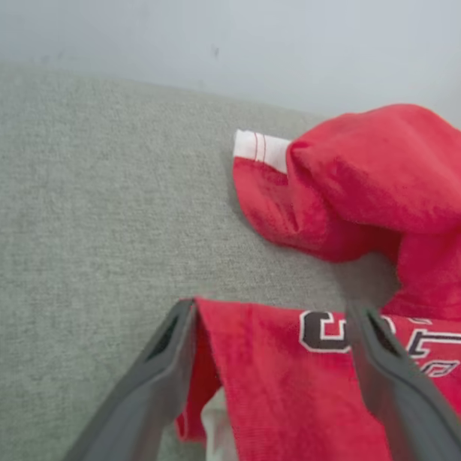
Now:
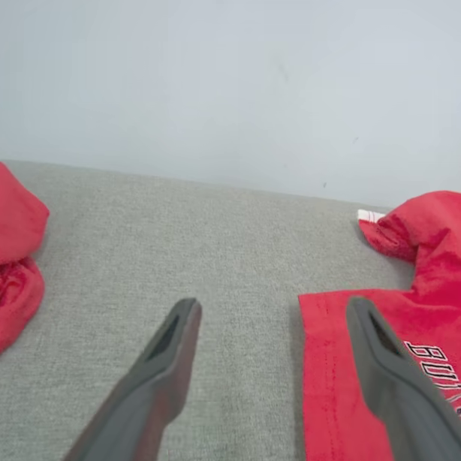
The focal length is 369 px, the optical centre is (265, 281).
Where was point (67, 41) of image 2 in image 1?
out of view
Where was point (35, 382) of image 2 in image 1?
out of view
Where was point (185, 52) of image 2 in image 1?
out of view
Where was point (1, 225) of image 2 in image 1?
out of view
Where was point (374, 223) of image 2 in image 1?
[266, 166]
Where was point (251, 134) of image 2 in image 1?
out of view
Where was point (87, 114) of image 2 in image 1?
out of view
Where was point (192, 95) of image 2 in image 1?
out of view
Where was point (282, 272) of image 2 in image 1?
[9, 335]
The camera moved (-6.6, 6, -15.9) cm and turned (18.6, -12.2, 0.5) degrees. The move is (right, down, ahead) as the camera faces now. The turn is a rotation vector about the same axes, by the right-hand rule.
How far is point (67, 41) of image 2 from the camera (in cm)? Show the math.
In image 1: out of view, so can't triangulate
Depth by eye ≈ 49.4 cm
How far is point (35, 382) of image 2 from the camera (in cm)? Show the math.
In image 1: out of view, so can't triangulate
Depth by eye ≈ 17.1 cm
